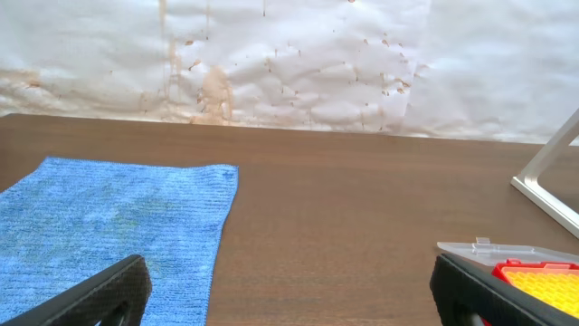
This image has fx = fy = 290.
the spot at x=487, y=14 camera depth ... 54 cm
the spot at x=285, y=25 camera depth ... 54 cm
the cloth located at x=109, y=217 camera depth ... 35 cm
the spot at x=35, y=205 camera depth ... 36 cm
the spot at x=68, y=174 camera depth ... 42 cm
